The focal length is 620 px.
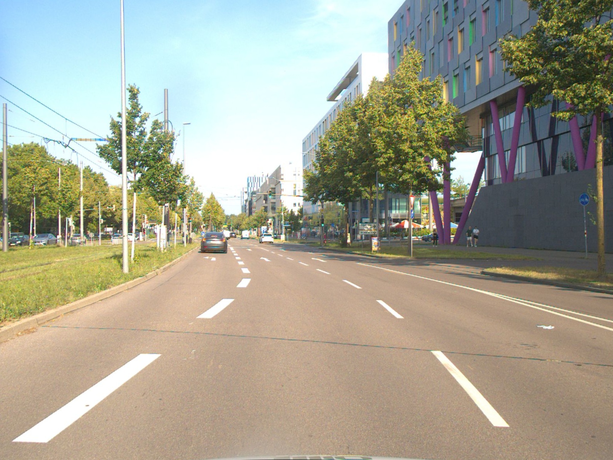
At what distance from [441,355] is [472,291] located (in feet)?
28.4

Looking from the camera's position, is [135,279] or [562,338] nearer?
[562,338]

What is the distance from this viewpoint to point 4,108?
130 feet

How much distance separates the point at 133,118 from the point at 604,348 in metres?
19.6

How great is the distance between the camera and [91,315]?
10158 mm

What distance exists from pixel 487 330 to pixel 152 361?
4.99 metres

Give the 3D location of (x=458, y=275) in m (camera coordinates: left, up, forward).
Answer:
(-5.21, -1.50, 21.42)

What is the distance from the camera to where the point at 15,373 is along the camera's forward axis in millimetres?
6164

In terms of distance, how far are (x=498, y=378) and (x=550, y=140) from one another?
145 ft

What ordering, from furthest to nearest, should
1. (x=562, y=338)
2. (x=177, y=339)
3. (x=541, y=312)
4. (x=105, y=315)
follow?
1. (x=541, y=312)
2. (x=105, y=315)
3. (x=562, y=338)
4. (x=177, y=339)

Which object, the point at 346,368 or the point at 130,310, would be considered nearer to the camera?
the point at 346,368

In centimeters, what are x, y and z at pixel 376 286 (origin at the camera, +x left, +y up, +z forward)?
(-188, -145, 1675)

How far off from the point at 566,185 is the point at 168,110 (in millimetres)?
26721

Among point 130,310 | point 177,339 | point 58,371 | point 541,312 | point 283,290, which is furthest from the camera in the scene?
point 283,290

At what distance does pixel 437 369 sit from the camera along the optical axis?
21.8ft

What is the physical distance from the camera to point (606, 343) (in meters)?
8.34

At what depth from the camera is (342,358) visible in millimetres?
7119

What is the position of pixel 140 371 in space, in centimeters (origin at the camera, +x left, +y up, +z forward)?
(171, -138, 630)

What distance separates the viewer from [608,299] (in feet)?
46.4

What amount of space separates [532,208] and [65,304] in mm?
40395

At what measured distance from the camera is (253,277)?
62.6ft

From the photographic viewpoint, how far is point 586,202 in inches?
1530
